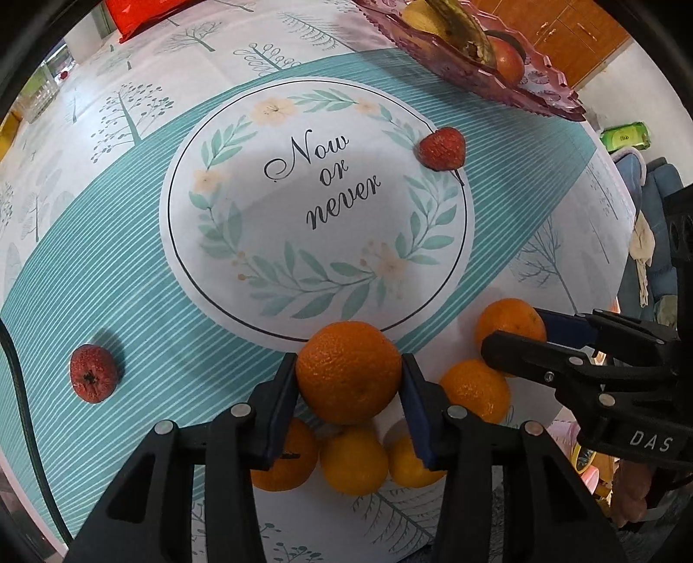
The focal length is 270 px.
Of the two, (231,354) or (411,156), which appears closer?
(231,354)

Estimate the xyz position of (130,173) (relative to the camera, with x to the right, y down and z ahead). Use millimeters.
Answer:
(-147, -83, 124)

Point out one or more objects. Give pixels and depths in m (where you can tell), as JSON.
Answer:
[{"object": "worktop", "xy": [108, 259]}, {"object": "big orange", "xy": [348, 372], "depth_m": 0.093}, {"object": "small dark red fruit", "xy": [93, 374]}]

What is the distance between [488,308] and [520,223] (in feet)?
0.301

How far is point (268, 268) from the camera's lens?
132 mm

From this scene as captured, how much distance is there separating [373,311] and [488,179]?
5.49 inches

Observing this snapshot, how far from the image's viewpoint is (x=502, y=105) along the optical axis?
19.6 cm

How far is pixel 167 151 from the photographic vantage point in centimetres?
13.1

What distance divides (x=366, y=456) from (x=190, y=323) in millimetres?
107

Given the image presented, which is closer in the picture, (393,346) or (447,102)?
(393,346)

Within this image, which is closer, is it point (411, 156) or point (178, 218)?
point (178, 218)

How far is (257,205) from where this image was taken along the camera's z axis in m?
0.136

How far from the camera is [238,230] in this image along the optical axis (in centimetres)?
13.2

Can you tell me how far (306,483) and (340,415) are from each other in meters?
0.064

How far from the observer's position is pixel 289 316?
130mm

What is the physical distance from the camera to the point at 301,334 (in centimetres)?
13.0

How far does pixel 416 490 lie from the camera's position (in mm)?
126

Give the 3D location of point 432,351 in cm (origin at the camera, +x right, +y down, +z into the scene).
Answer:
(4.9, 3.2, 14.0)
